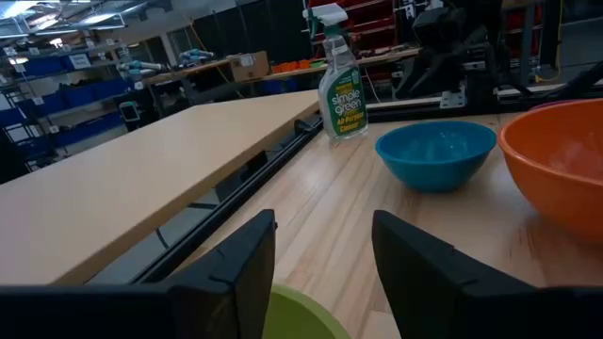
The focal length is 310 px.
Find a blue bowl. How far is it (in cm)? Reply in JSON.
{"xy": [431, 152], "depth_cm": 47.2}
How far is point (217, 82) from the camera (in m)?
3.525
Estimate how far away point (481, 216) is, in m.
0.349
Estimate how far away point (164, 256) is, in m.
0.385
